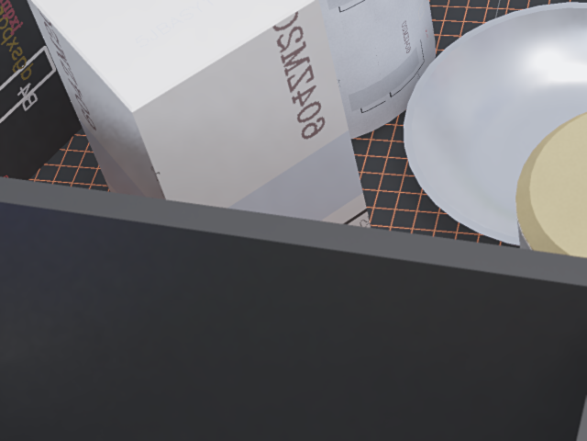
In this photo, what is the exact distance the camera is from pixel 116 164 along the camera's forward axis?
50.2cm

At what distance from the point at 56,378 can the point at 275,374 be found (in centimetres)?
7.6

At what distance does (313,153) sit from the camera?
1.593ft

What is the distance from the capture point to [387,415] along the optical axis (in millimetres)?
387

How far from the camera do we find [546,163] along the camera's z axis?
0.399 metres

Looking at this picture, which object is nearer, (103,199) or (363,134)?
(103,199)

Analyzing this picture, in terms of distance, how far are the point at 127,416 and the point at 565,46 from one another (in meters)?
0.240

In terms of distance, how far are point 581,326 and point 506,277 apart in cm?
2.1

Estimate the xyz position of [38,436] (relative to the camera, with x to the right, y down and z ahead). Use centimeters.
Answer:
(-7.9, 6.7, 46.7)

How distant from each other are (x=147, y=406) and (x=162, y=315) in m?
0.054

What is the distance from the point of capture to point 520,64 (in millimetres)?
575

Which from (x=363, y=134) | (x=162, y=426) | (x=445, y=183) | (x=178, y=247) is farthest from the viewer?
(x=363, y=134)

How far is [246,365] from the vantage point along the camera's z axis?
0.389 metres

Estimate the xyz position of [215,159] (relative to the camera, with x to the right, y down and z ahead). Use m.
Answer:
(-0.024, -0.019, 0.460)

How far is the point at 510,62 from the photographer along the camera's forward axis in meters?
0.574

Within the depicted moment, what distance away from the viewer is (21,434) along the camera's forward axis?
46.9cm

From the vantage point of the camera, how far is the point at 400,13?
0.545 meters

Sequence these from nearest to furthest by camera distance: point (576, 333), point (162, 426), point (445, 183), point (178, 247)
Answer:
point (576, 333) → point (178, 247) → point (162, 426) → point (445, 183)

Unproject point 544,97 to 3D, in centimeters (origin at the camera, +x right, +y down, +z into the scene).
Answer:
(9.6, -4.7, 57.2)

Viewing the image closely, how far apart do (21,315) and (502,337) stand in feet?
0.450

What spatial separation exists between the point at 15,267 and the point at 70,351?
0.126 feet

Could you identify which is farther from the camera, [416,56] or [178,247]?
[416,56]
